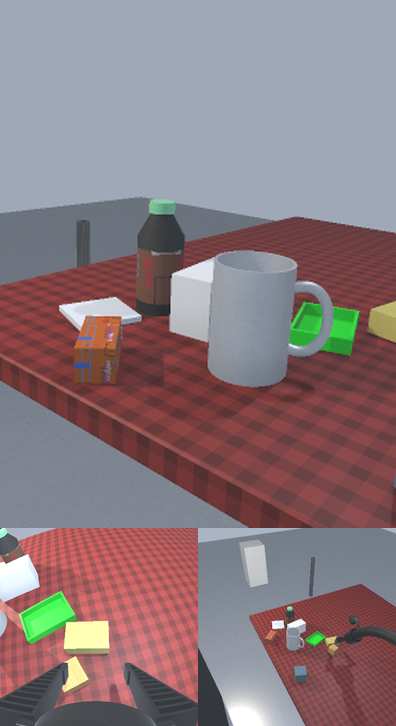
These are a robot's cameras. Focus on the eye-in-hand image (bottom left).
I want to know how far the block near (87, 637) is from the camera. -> It's 22.7 cm away.
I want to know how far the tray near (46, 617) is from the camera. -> It's 27.7 cm away.
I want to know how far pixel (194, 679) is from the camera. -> It's 21.0 cm away.
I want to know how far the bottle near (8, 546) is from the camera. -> It's 26.3 cm away.
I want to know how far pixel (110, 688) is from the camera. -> It's 21.7 cm away.
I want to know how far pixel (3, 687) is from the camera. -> It's 22.1 cm away.
